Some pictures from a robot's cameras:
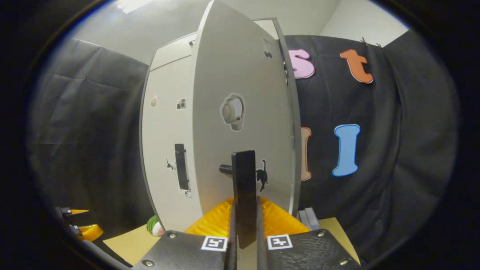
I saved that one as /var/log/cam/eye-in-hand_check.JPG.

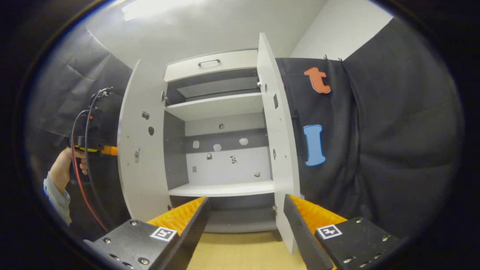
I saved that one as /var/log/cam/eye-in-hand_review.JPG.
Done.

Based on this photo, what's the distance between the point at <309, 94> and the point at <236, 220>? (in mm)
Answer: 1033 mm.
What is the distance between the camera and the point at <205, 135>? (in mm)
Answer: 882 mm.
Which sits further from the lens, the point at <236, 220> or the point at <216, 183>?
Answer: The point at <216, 183>.
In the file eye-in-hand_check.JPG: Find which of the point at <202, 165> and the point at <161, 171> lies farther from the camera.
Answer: The point at <161, 171>.
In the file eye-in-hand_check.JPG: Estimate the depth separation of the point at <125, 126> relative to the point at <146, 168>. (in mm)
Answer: 321 mm.
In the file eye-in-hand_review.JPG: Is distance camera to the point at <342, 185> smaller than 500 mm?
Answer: No.
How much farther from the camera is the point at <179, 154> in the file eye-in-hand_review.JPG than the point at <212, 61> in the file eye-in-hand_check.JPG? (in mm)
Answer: 607 mm.
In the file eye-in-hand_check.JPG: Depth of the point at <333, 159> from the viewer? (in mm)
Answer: 590 mm.
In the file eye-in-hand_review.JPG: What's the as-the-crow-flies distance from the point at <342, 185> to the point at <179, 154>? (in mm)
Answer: 1160 mm.
